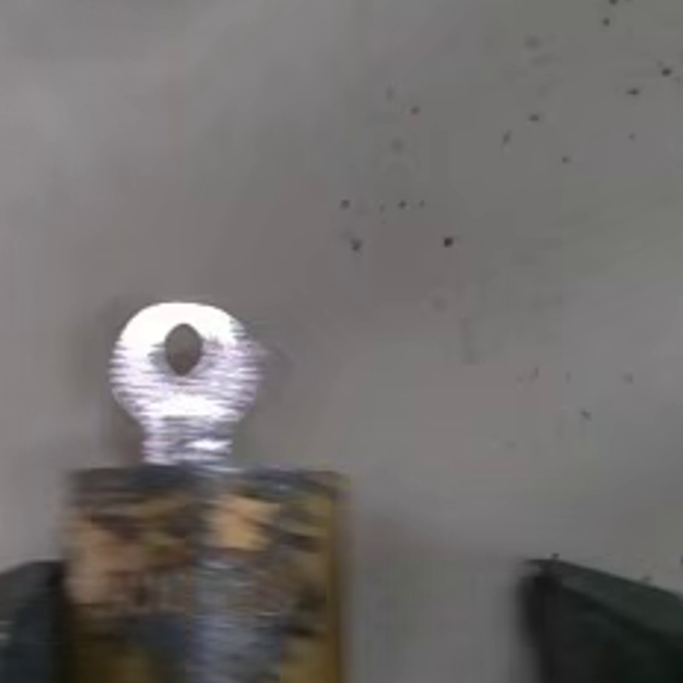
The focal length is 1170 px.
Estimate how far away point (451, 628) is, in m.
0.10
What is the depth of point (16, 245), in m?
0.10
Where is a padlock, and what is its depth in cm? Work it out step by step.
Pixel: (201, 581)
Edge pixels: (66, 643), (342, 643)
Span in the image = 342 − 66 = 276 px
Physical span ≈ 2.3 cm
Distance from the camera = focal length × physical span / span in the image = 1170 × 2.3 / 276 = 9.8 cm
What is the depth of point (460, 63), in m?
0.10
